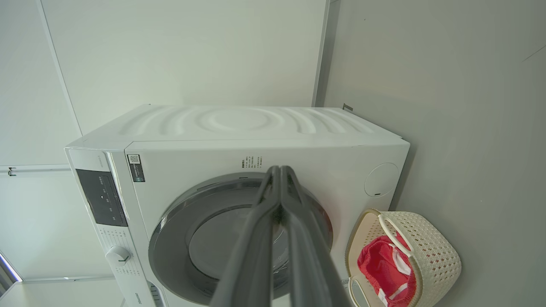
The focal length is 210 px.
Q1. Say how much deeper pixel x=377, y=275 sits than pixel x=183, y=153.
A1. 7.2cm

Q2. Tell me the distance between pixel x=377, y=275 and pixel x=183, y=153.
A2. 47.0cm

